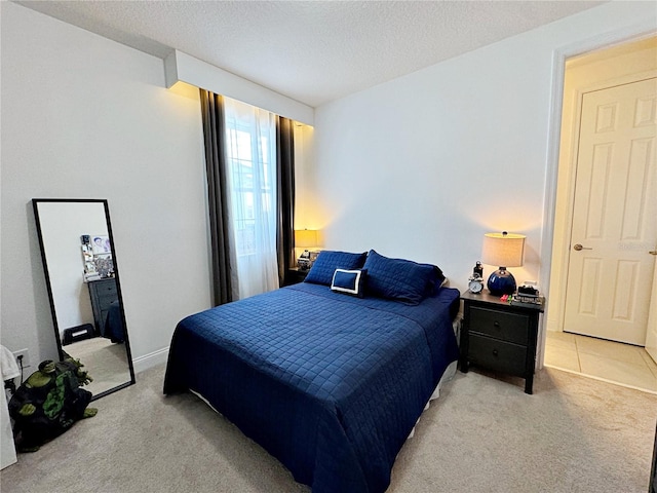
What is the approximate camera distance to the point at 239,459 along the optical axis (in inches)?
64.4

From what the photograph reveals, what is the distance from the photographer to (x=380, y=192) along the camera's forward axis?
3.23 m

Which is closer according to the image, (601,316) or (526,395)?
(526,395)

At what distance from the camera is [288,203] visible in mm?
3668

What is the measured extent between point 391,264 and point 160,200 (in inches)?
84.3

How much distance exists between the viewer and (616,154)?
2.76 metres

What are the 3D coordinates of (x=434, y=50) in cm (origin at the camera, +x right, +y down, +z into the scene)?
(90, -166, 250)

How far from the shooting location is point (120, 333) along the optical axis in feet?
7.79

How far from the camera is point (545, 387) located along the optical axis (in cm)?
221

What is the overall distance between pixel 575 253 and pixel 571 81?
1.71 metres

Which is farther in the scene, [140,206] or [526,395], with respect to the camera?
[140,206]

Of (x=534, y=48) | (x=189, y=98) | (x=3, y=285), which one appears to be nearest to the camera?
(x=3, y=285)

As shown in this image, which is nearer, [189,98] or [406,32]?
[406,32]

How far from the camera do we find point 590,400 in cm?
206

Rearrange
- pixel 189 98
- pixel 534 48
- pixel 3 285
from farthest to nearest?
pixel 189 98 > pixel 534 48 > pixel 3 285

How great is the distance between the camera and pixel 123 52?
2346mm

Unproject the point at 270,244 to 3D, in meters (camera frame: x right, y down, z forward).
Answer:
(-0.69, -0.02, 3.50)

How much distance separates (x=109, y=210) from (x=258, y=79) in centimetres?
183

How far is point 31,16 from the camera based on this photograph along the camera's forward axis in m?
1.95

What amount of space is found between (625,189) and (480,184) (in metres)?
1.41

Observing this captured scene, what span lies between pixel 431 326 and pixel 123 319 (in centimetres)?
241

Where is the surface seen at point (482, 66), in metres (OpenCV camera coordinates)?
(1.31, -1.53, 2.51)

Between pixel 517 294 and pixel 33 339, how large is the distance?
352cm
